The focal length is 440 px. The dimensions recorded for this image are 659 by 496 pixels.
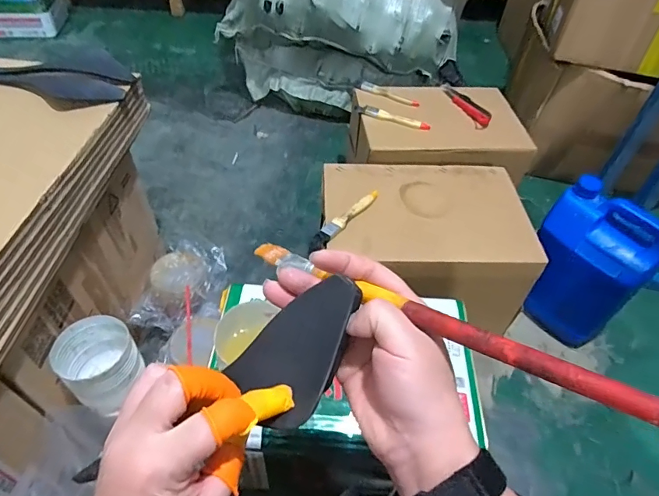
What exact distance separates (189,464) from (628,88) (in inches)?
43.61

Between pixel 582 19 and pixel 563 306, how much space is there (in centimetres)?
58.8

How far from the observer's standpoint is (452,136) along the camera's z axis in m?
0.911

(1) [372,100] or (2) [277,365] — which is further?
(1) [372,100]

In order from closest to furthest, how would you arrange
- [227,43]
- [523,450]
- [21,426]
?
[21,426] < [523,450] < [227,43]

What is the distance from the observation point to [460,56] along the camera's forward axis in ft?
5.946

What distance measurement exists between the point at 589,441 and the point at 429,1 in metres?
1.006

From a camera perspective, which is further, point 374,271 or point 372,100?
point 372,100

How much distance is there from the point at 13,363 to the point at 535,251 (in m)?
0.716

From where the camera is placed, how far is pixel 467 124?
0.930 m

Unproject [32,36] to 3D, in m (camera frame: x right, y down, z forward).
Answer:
(-1.025, -0.730, 1.530)

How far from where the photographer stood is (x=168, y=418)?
0.777 feet

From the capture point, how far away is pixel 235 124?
4.262 feet

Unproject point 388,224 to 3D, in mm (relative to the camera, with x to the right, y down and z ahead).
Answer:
(98, -38, 736)

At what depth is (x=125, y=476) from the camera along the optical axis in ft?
0.728

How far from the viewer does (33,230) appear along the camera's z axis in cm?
51.3

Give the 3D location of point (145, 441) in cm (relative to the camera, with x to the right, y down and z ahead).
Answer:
(-9.4, 9.9, 22.7)

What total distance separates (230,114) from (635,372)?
1.193m

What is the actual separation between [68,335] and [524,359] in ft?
1.898

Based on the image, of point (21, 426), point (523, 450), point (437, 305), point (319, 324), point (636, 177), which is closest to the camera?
point (319, 324)

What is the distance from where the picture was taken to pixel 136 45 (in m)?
1.546

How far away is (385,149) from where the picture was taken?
0.888 meters
